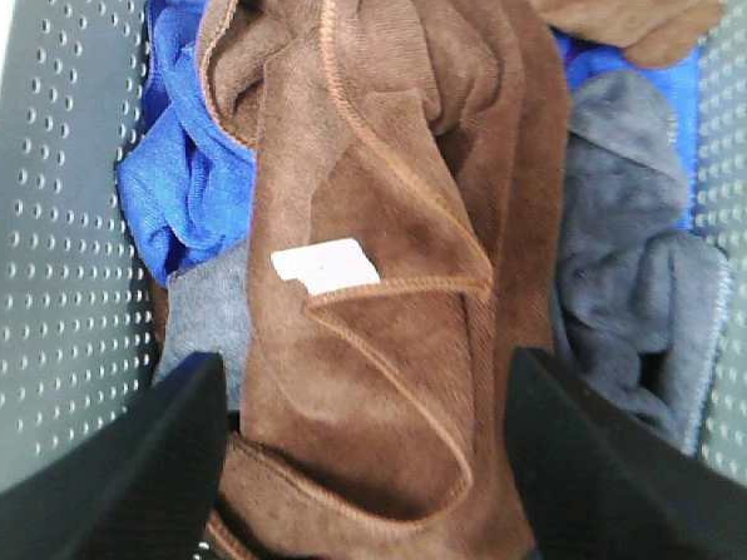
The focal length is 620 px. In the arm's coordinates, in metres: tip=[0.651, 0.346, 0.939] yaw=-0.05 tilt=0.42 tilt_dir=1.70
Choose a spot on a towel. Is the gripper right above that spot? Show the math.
Towel: pixel (587, 62)
Where the gripper would land: (380, 332)
Error right in the image ≈ 0.094 m
Error up in the image ≈ 0.121 m
Image right, in the arm's axes = (cos(yaw), sin(yaw)) = (cos(-0.05), sin(-0.05)) = (0.999, -0.050)
Image up, in the arm's axes = (-sin(yaw), cos(yaw)) = (0.050, 0.999)
Move = error right × image right + error up × image up = 0.094 × (0.999, -0.050) + 0.121 × (0.050, 0.999) = (0.100, 0.116) m
Goal = tip + move = (0.651, 0.346) + (0.100, 0.116) = (0.751, 0.462) m
Distance to move = √(0.100² + 0.116²) = 0.153 m
Lined up (within 0.02 m)? 0.153 ≥ 0.02, so no
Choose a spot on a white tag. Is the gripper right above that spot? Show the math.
White tag: pixel (336, 264)
Where the gripper would land: (380, 332)
Error right in the image ≈ -0.014 m
Error up in the image ≈ 0.024 m
Image right, in the arm's axes = (cos(yaw), sin(yaw)) = (cos(-0.05), sin(-0.05)) = (0.999, -0.050)
Image up, in the arm's axes = (-sin(yaw), cos(yaw)) = (0.050, 0.999)
Move = error right × image right + error up × image up = -0.014 × (0.999, -0.050) + 0.024 × (0.050, 0.999) = (-0.013, 0.025) m
Goal = tip + move = (0.651, 0.346) + (-0.013, 0.025) = (0.638, 0.371) m
Distance to move = √((-0.013)² + 0.025²) = 0.028 m
Lined up (within 0.02 m)? 0.028 ≥ 0.02, so no
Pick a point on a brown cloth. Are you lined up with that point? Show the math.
Brown cloth: pixel (392, 89)
Where the gripper would land: (380, 332)
Error right in the image ≈ 0.003 m
Error up in the image ≈ 0.093 m
Image right, in the arm's axes = (cos(yaw), sin(yaw)) = (cos(-0.05), sin(-0.05)) = (0.999, -0.050)
Image up, in the arm's axes = (-sin(yaw), cos(yaw)) = (0.050, 0.999)
Move = error right × image right + error up × image up = 0.003 × (0.999, -0.050) + 0.093 × (0.050, 0.999) = (0.008, 0.093) m
Goal = tip + move = (0.651, 0.346) + (0.008, 0.093) = (0.659, 0.439) m
Distance to move = √(0.008² + 0.093²) = 0.093 m
Lined up (within 0.02 m)? 0.093 ≥ 0.02, so no
